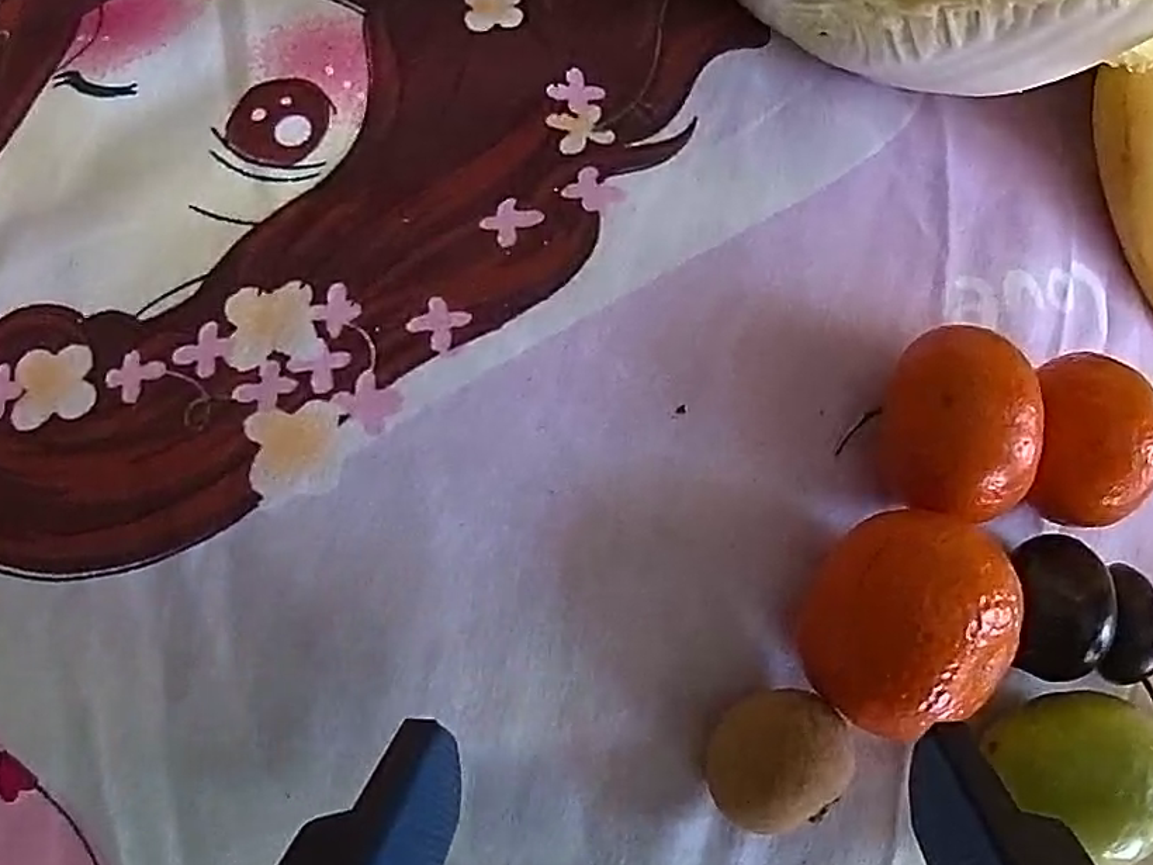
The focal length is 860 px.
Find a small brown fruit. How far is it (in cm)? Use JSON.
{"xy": [776, 761], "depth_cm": 13.7}
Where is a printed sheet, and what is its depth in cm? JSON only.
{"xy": [118, 251], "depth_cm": 12.6}
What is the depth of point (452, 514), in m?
0.140
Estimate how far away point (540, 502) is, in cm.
14.6
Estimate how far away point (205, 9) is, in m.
0.132
